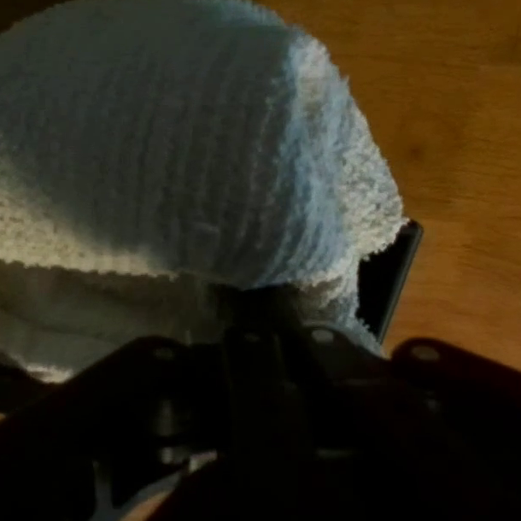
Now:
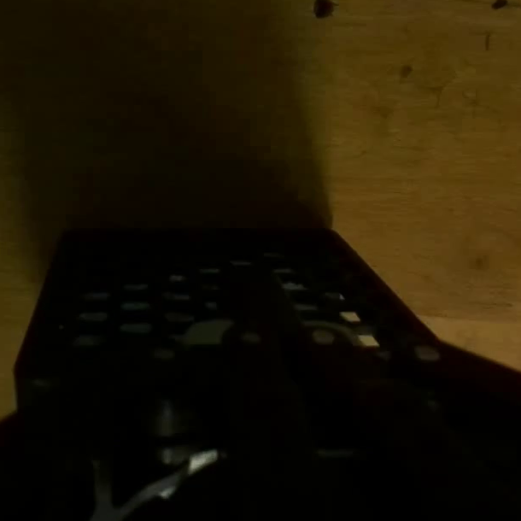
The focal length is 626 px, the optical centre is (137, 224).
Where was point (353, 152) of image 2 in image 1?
[284, 22]
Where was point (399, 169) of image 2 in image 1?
[332, 43]
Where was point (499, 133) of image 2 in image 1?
[432, 8]
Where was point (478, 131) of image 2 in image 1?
[412, 5]
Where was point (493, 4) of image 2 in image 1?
out of view
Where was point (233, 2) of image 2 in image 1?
out of view
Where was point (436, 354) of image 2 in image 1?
on the gripper
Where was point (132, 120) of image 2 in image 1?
out of view
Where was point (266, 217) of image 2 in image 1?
hidden
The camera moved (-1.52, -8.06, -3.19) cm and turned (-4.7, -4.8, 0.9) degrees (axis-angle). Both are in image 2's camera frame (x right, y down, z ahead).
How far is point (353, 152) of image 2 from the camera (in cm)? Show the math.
Match in image 1: (284, 22)
Lens distortion: small
Without the rotation = (284, 22) rotated by (4.7, 4.8, -0.9) degrees = (342, -45)
Shift in y = -45 - 152 = -197 px
Pixels from centre = -45 - 224 = -269 px
Depth = (focal length × move down - pixels from centre × move ahead) / shift = (626 × (-8.06) - (-269) × (-3.19)) / (-197) = (-5045.56 - 858.11) / (-197) = -5903.67 / (-197) = 30.0 cm
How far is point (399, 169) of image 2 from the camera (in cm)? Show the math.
Match in image 1: (332, 43)
Lens distortion: small
Without the rotation = (332, 43) rotated by (4.7, 4.8, -0.9) degrees = (394, -24)
Shift in y = -24 - 169 = -193 px
Pixels from centre = -24 - 224 = -248 px
Depth = (focal length × move down - pixels from centre × move ahead) / shift = (626 × (-8.06) - (-248) × (-3.19)) / (-193) = (-5045.56 - 791.12) / (-193) = -5836.68 / (-193) = 30.2 cm
